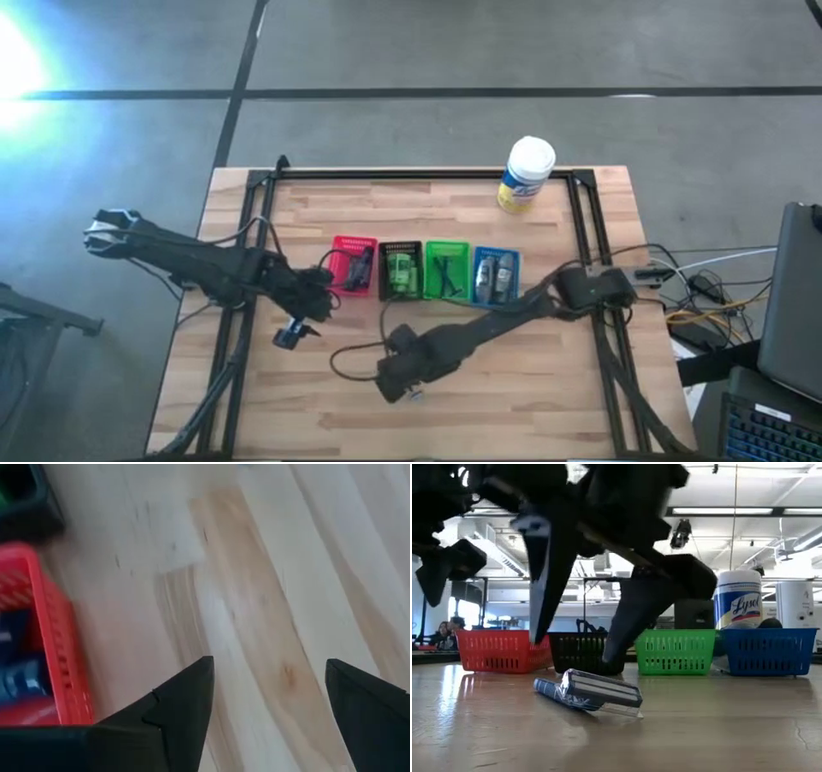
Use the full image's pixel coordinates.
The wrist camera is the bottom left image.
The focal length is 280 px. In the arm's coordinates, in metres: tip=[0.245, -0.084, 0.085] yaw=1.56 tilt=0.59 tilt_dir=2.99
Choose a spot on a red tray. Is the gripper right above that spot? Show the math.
Red tray: pixel (21, 649)
Spot straight below the gripper: (248, 677)
Error right in the picture ≈ -0.143 m
Error up in the picture ≈ 0.015 m
Picture right, in the arm's axes = (cos(yaw), sin(yaw)) = (cos(1.56), sin(1.56)) = (0.011, 1.000)
Picture up, in the arm's axes = (-sin(yaw), cos(yaw)) = (-1.000, 0.011)
Move = error right × picture right + error up × picture up = -0.143 × (0.011, 1.000) + 0.015 × (-1.000, 0.011) = (-0.017, -0.143) m
New position = tip + move = (0.245, -0.084) + (-0.017, -0.143) = (0.228, -0.227) m
Distance to move = √((-0.017)² + (-0.143)²) = 0.144 m
Lined up (within 0.02 m)? 0.144 ≥ 0.02, so no
